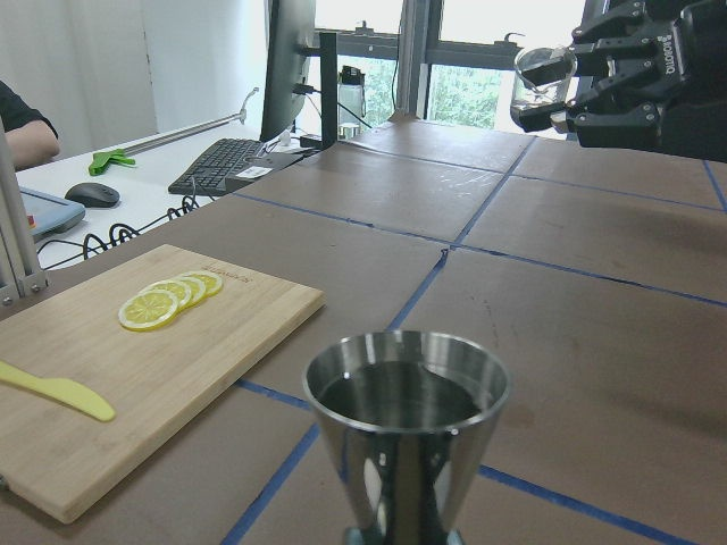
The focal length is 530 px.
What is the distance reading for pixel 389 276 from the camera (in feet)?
2.203

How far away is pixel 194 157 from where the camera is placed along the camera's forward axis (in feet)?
4.680

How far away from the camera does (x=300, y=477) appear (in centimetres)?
38.7

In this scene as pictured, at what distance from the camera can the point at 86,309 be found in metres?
0.533

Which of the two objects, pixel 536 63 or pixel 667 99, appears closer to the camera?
pixel 667 99

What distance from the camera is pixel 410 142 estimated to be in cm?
129.3

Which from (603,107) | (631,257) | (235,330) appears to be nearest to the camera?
(603,107)

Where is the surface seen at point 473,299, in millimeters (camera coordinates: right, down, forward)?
(130, 28, 629)

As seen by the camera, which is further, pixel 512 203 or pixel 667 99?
pixel 512 203

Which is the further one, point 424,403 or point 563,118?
point 563,118

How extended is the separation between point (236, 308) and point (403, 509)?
17.11 inches

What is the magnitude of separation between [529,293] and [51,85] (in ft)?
8.391

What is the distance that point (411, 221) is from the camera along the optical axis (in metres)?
0.837

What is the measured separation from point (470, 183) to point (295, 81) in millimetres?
480

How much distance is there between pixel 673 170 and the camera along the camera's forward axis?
1177 millimetres

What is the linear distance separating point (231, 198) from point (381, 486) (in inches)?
31.61

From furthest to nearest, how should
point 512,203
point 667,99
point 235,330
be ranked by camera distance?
point 512,203 > point 235,330 > point 667,99

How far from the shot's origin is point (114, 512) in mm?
354

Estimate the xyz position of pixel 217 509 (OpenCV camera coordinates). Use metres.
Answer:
(-0.100, 0.160, 0.361)

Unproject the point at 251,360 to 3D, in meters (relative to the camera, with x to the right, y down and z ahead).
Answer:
(-0.104, 0.079, 0.489)

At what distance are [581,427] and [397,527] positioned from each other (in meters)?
0.357

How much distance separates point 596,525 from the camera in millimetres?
363

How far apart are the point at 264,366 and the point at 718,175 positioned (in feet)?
3.762
